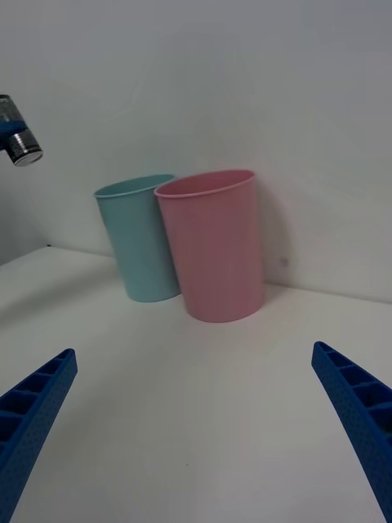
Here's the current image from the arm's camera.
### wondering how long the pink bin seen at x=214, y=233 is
0.269m or so.

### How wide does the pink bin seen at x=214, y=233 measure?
About 0.143m, judging by the image.

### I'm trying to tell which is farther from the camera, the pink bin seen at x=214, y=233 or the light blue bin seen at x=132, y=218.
The light blue bin, by depth.

